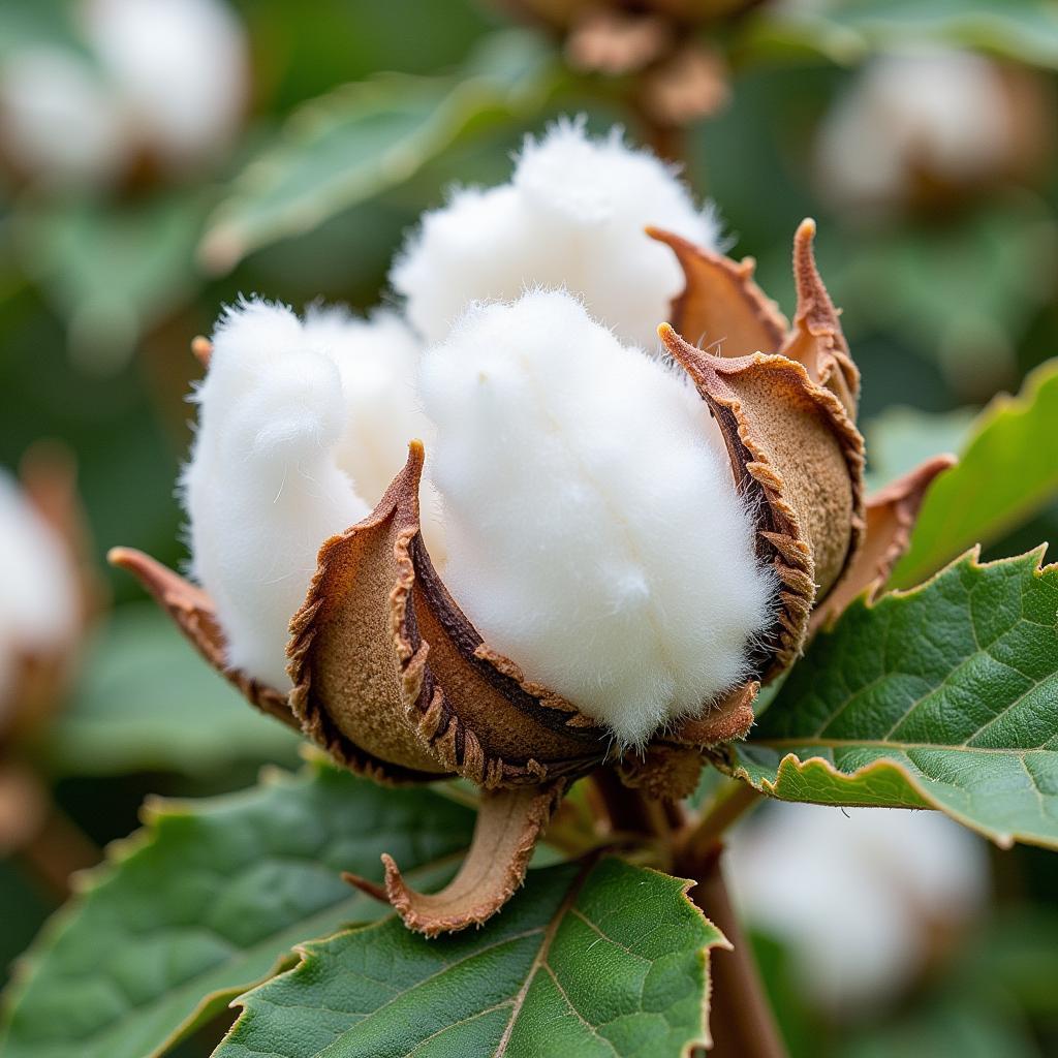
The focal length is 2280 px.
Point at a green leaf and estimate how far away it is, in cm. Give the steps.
Pixel: (371, 142)
Opposite edges: (200, 250), (546, 50)
Size in pixels = √((546 − 200)² + (250 − 50)²) = 400 px
True size ≈ 4.5 cm
Depth = focal length × true size / size in pixels = 2280 × 4.5 / 400 = 25.6 cm
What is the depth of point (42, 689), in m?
0.29
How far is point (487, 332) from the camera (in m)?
0.14
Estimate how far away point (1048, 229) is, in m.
0.34
